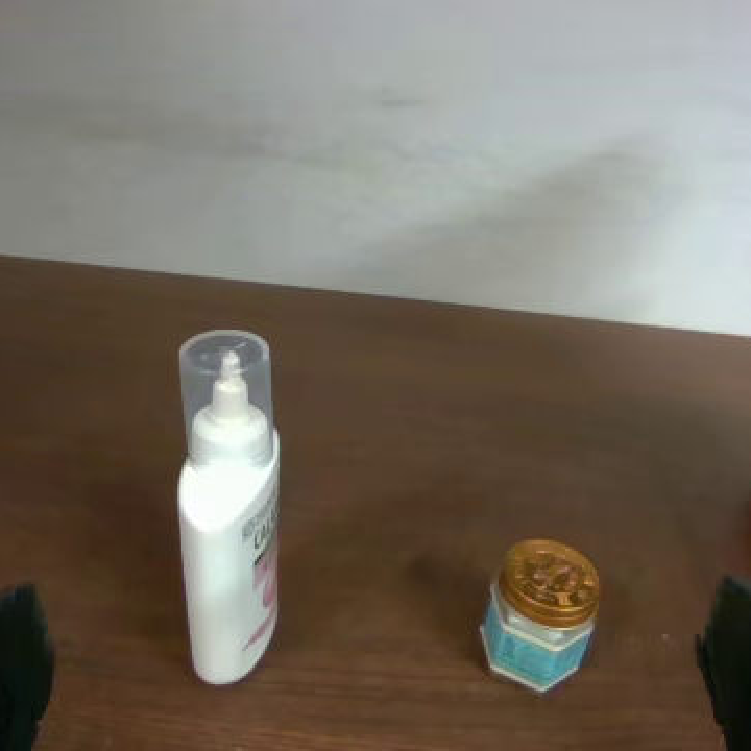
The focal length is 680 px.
If the small gold-lidded jar stays put, which way does the white bottle go to reach it, right or left?
Answer: Right
The white bottle doesn't move. Which direction in the frame, up or down, does the small gold-lidded jar have to travel to reach it?
Answer: Up
For grasp planning: is the width of the small gold-lidded jar less than 0.07 m?
Answer: Yes
Hey, quick question: would the white bottle be too wide for the gripper if the fingers open to 0.014 m?
Answer: Yes
